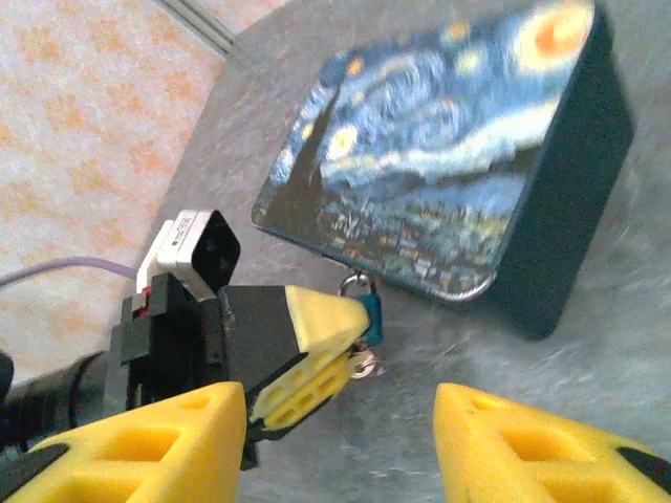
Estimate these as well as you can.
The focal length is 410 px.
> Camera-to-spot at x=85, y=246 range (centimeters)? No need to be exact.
63
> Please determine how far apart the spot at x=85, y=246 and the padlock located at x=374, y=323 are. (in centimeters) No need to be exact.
60
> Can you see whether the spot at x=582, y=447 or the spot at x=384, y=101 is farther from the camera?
spot at x=384, y=101
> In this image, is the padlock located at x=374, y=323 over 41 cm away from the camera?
No
